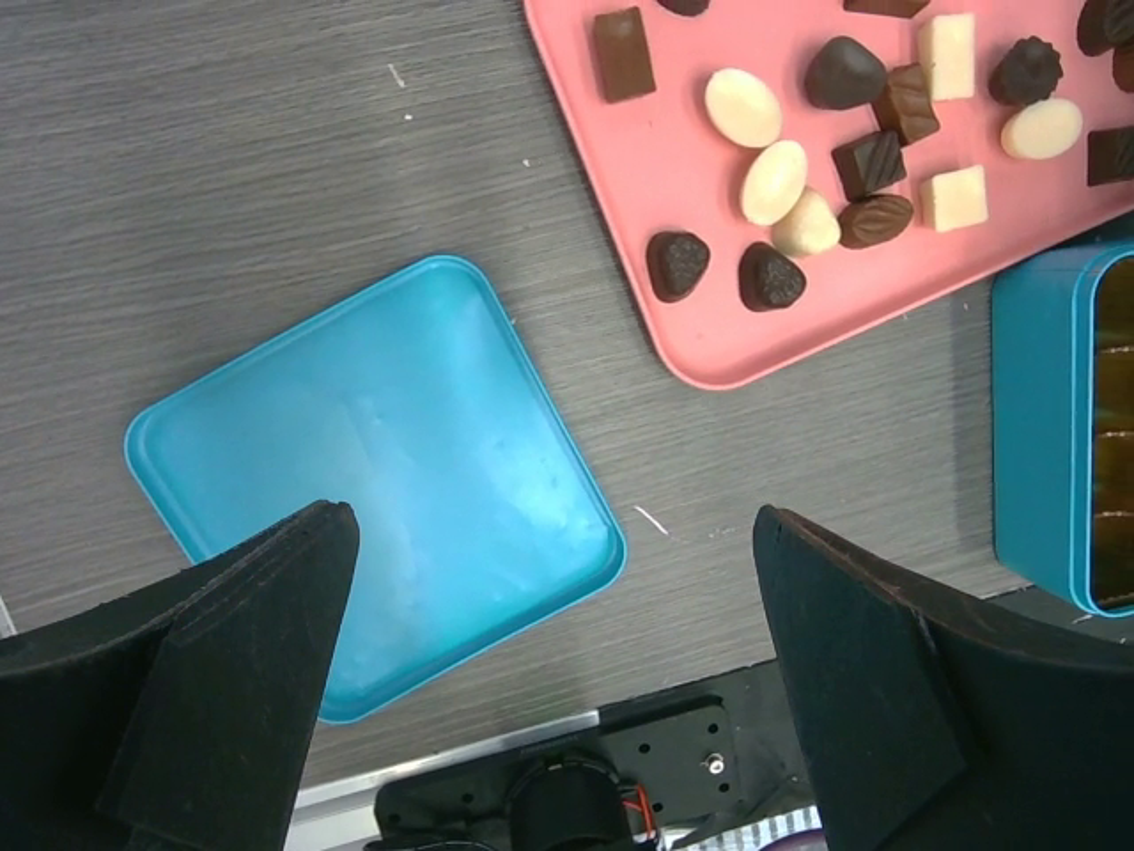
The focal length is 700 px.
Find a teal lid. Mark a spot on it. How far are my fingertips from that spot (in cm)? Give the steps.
Where the fingertips would meet: at (552, 514), depth: about 14.9 cm
Teal lid: at (408, 479), depth: about 34.1 cm
Forward = object depth - fingertip depth = 34.1 - 14.9 = 19.2 cm
Right of the fingertips: about -7.5 cm
Down from the fingertips: about 0.6 cm
Straight-line distance = sqrt(forward^2 + right^2 + down^2) = sqrt(19.2^2 + (-7.5)^2 + 0.6^2) = 20.6 cm
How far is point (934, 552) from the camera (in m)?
0.391
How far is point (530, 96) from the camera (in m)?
0.313
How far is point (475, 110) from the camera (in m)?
0.311
